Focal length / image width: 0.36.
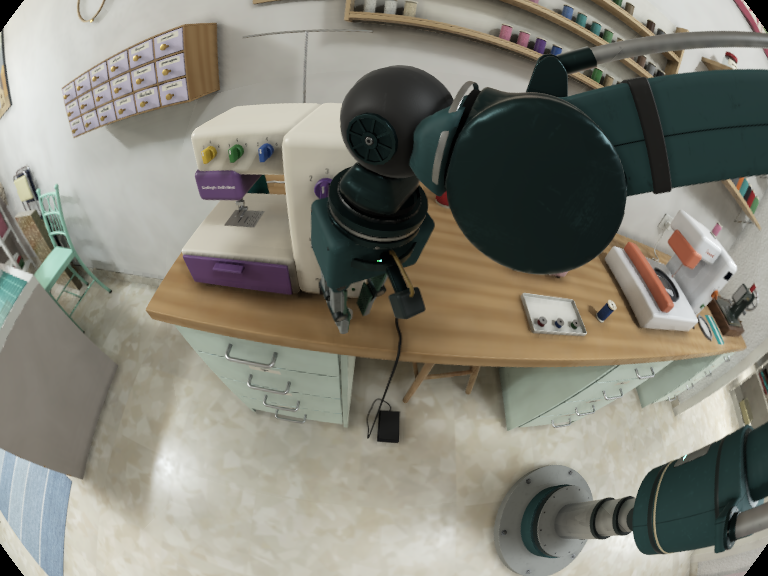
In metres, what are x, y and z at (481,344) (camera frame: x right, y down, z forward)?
(0.177, 0.103, 0.476)

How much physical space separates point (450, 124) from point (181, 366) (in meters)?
1.49

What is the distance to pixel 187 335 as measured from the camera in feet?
1.75

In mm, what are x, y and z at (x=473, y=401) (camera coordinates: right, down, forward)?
(419, 532, 1182)

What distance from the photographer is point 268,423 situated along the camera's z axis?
3.301 ft

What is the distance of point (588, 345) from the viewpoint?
0.50 meters

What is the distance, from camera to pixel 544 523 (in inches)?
26.36

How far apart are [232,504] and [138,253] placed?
1398 millimetres

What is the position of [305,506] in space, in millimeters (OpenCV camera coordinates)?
(-300, 836, 804)

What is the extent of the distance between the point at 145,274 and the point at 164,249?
0.40m

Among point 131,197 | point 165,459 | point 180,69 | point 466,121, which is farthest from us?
point 131,197

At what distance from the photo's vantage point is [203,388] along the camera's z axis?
104.2 cm

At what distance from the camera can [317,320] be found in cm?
47.1

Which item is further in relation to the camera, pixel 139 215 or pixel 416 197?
pixel 139 215

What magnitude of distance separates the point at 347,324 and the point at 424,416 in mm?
912

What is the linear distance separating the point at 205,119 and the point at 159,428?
1293 millimetres

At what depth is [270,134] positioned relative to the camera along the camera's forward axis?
0.31 metres

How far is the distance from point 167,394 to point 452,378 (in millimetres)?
1391

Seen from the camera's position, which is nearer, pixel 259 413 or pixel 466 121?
pixel 466 121

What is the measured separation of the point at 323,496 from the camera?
33.21 inches

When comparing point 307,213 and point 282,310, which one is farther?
point 282,310

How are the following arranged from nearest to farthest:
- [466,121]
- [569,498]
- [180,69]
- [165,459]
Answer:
1. [466,121]
2. [180,69]
3. [569,498]
4. [165,459]

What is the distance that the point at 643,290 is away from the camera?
55.6 cm
